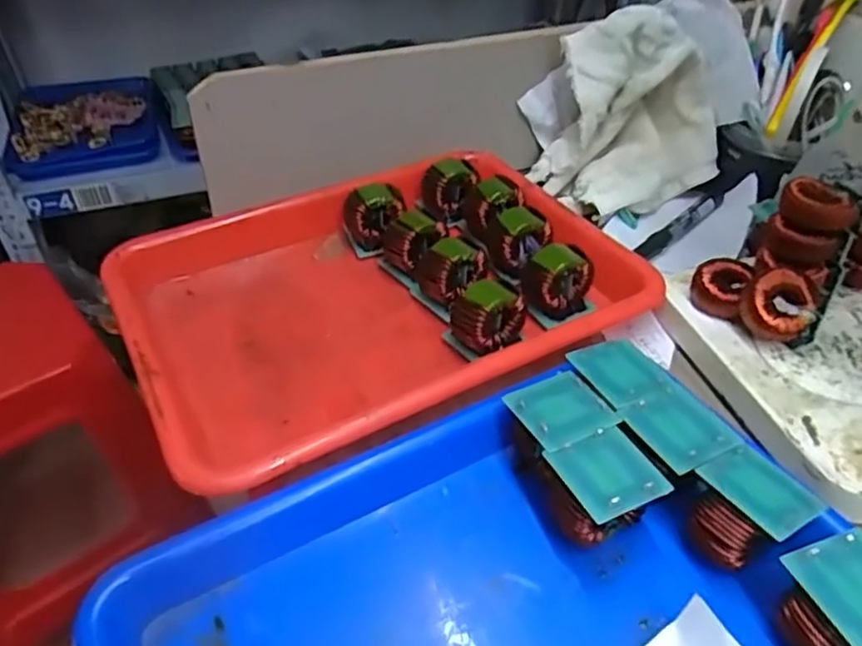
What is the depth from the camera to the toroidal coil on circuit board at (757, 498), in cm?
33.4
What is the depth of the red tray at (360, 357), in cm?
47.8
